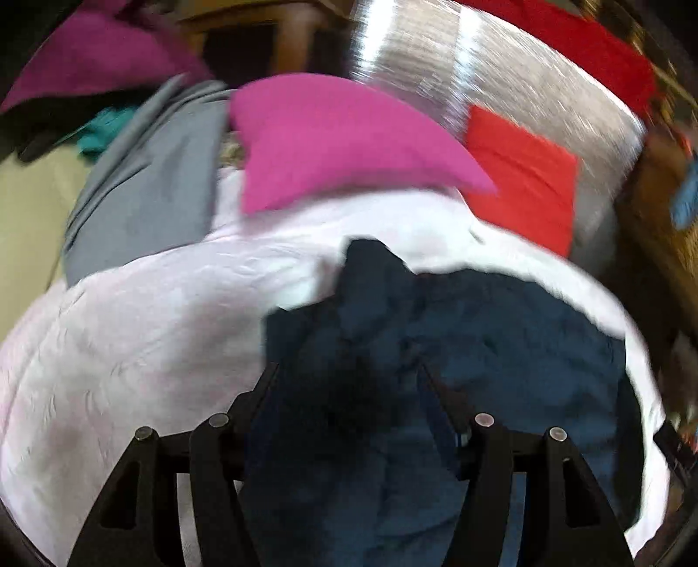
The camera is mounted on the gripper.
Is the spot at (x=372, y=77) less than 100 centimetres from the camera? Yes.
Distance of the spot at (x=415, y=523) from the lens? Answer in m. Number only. 0.107
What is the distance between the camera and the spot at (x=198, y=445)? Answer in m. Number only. 0.058
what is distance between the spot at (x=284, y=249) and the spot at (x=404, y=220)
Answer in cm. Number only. 19.0
